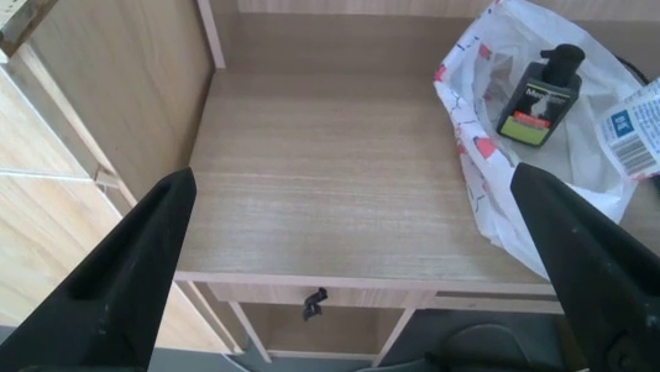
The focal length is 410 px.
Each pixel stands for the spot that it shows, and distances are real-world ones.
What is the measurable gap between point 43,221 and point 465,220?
0.466 metres

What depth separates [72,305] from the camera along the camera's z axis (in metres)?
0.076

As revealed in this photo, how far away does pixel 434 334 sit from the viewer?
106.7 cm

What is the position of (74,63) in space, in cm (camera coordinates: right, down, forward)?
(-19.7, -9.4, 31.0)

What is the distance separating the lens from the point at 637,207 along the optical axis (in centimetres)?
49.7

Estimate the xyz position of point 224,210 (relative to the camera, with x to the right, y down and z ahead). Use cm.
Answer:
(-12.2, 2.9, 46.5)

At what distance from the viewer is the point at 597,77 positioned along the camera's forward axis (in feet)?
1.727

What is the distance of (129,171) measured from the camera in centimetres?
40.2

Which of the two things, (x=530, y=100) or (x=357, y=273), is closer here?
(x=357, y=273)

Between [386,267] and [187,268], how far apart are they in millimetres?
209

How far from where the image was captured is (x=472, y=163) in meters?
0.487

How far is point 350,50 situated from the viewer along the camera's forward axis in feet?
2.086

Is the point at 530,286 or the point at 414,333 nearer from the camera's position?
the point at 530,286

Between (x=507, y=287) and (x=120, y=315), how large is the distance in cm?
42.5

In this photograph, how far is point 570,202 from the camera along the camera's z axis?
108 mm

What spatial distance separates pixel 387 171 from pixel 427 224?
3.25 inches

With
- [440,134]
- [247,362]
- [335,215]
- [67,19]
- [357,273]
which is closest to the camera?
[67,19]

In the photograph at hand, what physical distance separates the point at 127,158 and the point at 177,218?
1.072 feet

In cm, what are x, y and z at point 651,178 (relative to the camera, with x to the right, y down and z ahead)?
(39.2, -0.9, 51.9)

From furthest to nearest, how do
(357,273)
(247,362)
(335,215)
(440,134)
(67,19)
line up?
(247,362), (440,134), (335,215), (357,273), (67,19)

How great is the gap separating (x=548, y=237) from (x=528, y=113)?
0.436 m

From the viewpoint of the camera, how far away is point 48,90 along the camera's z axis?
29.4cm

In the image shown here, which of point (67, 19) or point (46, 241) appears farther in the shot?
point (46, 241)
